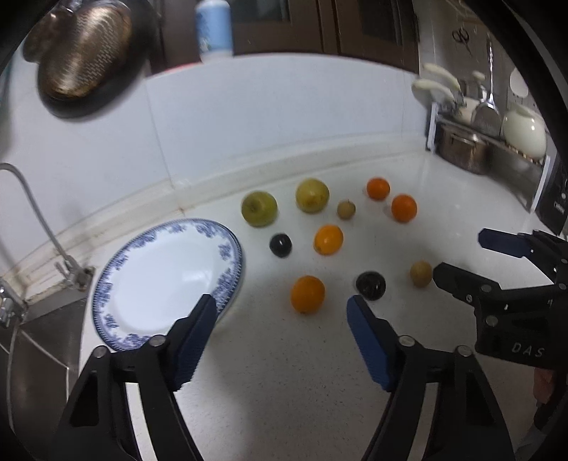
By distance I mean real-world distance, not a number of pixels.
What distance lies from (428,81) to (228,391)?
72.3cm

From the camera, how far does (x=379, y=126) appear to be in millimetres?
444

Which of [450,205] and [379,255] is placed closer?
[379,255]

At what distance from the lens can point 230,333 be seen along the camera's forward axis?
7.22 inches

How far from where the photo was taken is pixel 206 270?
24.0cm

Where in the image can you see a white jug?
[525,131]

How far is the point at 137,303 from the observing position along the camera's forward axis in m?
0.207

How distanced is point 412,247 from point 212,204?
0.321m

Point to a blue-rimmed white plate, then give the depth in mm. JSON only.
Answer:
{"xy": [117, 279], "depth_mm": 233}

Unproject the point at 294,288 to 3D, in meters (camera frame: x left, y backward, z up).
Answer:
(-0.012, -0.191, -0.042)

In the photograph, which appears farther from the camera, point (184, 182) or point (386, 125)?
point (386, 125)

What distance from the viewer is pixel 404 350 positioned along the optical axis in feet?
0.208

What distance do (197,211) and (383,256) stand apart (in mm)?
296

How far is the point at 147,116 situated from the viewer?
25.1cm

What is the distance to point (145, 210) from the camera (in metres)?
0.329

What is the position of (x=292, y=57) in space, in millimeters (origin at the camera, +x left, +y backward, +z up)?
(-20, -280, 321)

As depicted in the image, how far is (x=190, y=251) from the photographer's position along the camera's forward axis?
268 millimetres

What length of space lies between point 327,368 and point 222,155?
0.349 meters

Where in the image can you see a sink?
[32, 340]

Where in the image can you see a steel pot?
[461,149]

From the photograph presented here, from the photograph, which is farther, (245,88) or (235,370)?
(245,88)
